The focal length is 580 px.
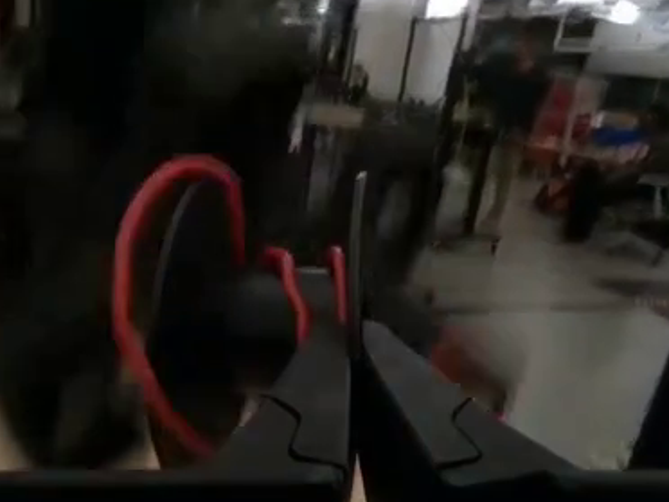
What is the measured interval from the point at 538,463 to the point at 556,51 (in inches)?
209.97

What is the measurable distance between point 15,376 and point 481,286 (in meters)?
3.83

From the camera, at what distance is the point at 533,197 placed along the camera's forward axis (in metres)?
5.15

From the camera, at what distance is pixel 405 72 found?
492.6 cm

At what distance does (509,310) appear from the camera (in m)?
3.47

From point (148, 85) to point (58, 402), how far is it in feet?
0.38

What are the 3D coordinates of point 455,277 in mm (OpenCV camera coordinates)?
(787, 177, 3906)

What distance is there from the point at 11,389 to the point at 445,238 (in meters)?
4.63

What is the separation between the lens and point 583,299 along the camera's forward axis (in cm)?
386.2

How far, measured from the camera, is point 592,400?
8.453ft

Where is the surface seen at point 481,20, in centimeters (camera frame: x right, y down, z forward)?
(116.7, -185.0, 476.8)

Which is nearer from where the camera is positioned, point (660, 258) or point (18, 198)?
point (18, 198)

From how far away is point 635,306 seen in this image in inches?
154.32

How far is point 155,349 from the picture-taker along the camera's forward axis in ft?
0.42

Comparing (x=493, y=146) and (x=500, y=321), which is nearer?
(x=500, y=321)

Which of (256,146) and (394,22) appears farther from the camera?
(394,22)

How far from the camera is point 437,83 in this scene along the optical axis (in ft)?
16.14

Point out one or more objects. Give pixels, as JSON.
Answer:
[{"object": "cord", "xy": [335, 274]}]
